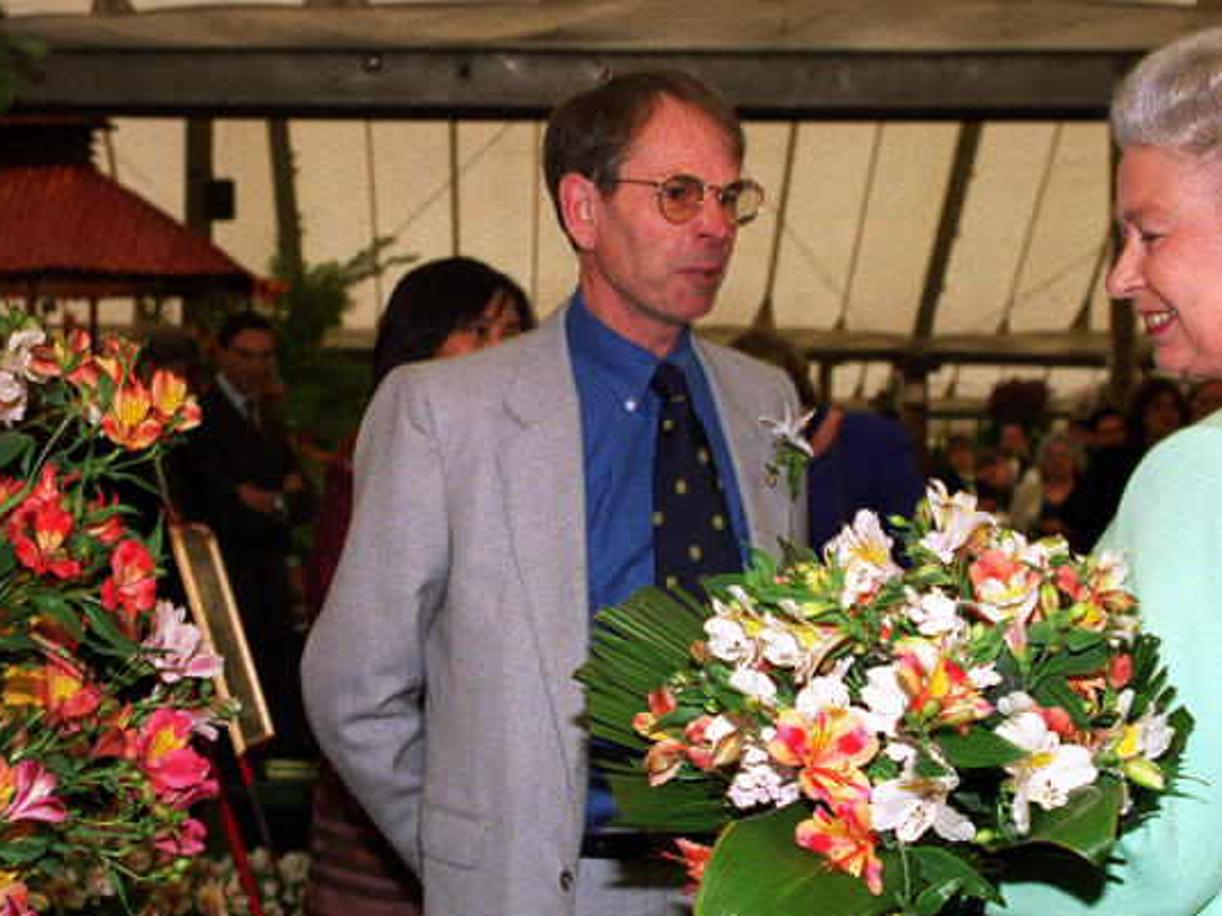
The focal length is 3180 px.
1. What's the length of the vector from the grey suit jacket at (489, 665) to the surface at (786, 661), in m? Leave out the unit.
0.85
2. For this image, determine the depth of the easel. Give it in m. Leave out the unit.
4.75
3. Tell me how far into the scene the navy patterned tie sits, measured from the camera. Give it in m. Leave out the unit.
3.28
